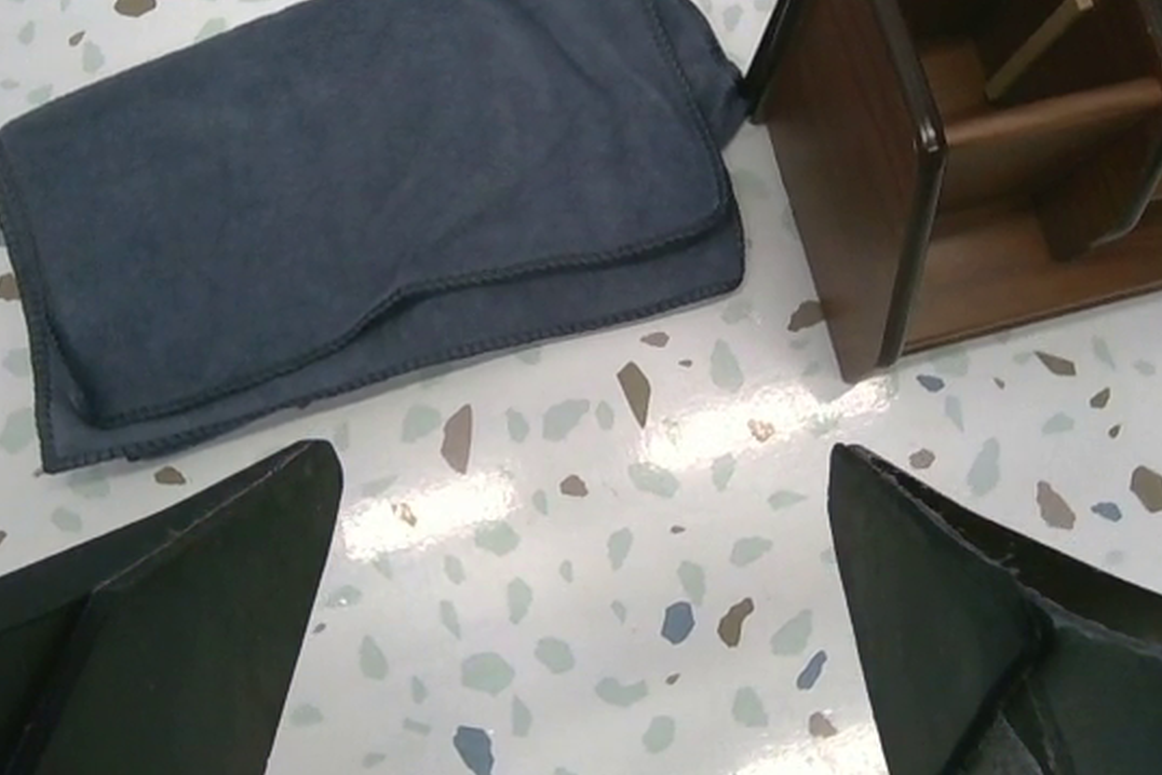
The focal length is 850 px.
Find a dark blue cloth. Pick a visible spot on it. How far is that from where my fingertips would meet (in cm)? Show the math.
Where the fingertips would meet: pixel (580, 459), depth ≈ 14.8 cm
Dark blue cloth: pixel (448, 160), depth ≈ 35.5 cm
Forward = object depth − fingertip depth = 35.5 − 14.8 = 20.7 cm
Right of the fingertips ≈ -6.7 cm
Down from the fingertips ≈ -9.1 cm
Distance = √(forward² + right² + down²) = √(20.7² + (-6.7)² + (-9.1)²) = 23.6 cm
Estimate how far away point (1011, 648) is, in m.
0.081
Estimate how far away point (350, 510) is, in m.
0.333
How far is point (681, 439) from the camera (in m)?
0.341
